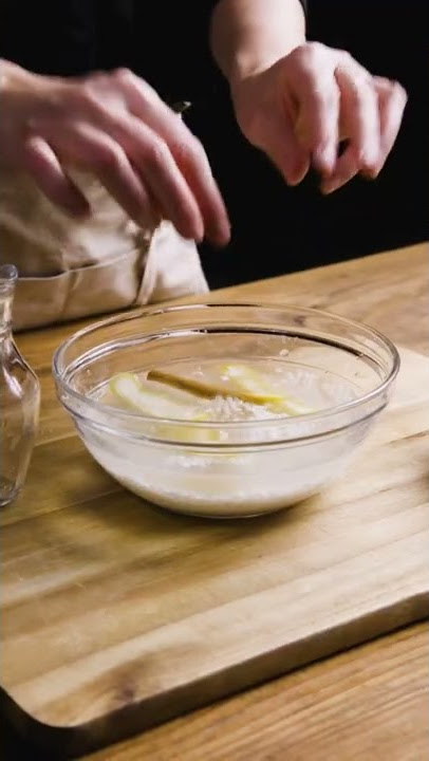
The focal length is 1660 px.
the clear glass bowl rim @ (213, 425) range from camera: 97cm
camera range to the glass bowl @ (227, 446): 98cm
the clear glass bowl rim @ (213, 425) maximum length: 21cm
